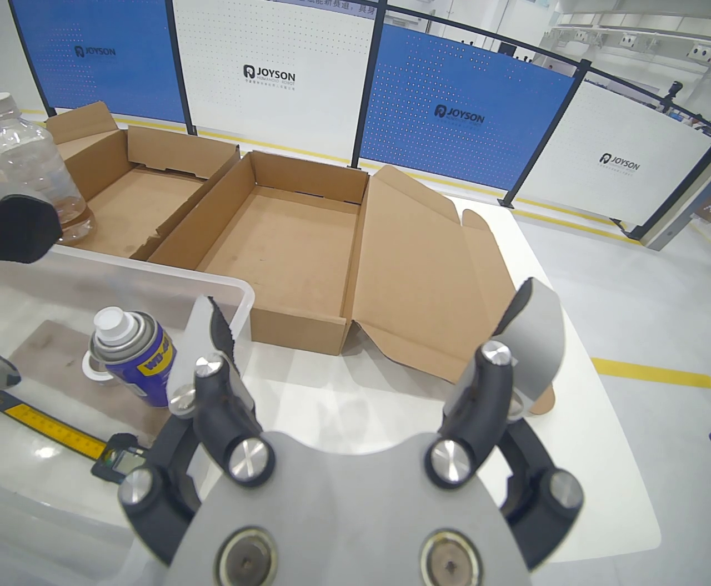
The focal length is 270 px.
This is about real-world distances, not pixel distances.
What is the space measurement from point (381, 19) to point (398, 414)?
2365mm

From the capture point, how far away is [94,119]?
43.6 centimetres

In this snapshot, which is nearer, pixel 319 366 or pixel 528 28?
pixel 319 366

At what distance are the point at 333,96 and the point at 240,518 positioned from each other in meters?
2.476

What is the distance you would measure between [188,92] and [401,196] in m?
2.598

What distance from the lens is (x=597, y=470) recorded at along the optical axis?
255 millimetres

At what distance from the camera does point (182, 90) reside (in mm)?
2072

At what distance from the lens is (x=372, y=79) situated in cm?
191.5

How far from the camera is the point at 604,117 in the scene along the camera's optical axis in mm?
1854

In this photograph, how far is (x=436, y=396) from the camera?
28.5 centimetres

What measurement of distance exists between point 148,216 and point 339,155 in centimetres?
222.5

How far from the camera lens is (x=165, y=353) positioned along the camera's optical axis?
0.191m

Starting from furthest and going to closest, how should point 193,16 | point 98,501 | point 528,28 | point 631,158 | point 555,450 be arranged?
point 528,28 → point 631,158 → point 193,16 → point 555,450 → point 98,501

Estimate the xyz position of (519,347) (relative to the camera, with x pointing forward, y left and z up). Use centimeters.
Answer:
(8.1, -5.1, -2.0)

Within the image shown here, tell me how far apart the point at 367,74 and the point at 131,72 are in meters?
1.946

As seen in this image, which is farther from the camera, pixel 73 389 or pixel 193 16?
pixel 193 16

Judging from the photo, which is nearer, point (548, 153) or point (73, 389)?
point (73, 389)

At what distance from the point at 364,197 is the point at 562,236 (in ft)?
8.029

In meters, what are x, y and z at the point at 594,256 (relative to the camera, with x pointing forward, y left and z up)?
(2.038, -1.919, 0.202)

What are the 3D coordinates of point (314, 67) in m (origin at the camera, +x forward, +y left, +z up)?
(1.899, 0.300, 1.589)

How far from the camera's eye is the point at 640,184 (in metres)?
2.143

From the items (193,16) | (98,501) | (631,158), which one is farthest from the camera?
(631,158)

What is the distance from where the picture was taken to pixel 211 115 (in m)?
2.205
